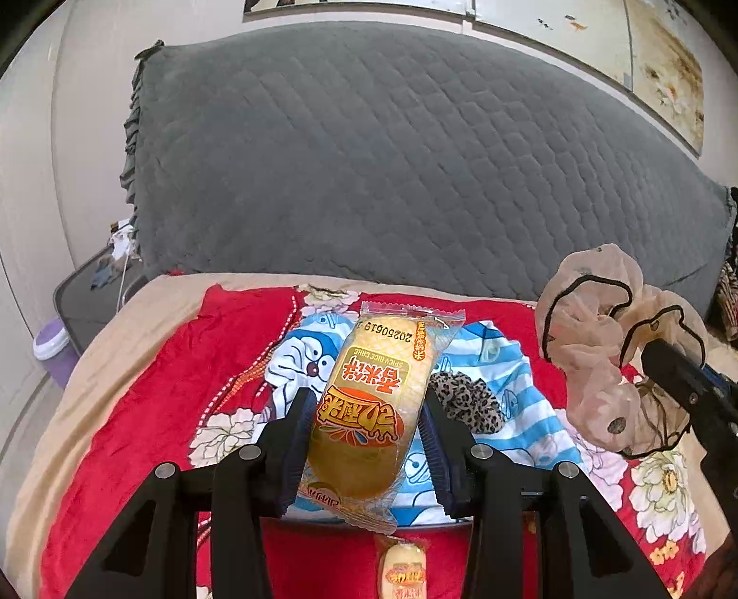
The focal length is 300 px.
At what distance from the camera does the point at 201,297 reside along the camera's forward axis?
504 mm

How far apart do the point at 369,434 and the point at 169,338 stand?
1.442 ft

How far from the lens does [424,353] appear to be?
0.391 ft

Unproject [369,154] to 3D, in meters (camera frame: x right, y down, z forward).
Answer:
(0.001, -0.280, 0.522)

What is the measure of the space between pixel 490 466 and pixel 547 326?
65mm

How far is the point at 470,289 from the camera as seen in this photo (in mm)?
630

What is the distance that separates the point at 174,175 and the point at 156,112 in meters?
0.185

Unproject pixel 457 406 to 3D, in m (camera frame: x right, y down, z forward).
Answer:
(0.102, 0.121, 0.311)

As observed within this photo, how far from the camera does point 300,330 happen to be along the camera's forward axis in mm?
389

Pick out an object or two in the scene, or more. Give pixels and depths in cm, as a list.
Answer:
- bed (135,375): 32.3 cm

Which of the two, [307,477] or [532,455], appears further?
[532,455]

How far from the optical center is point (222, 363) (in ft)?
1.201

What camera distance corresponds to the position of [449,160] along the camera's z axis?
52.2 cm

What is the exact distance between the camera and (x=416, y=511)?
211 millimetres

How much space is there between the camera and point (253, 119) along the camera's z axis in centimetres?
48.1

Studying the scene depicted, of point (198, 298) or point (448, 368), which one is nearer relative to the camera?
point (448, 368)

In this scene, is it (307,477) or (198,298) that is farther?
(198,298)

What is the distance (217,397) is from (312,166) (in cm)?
44.1
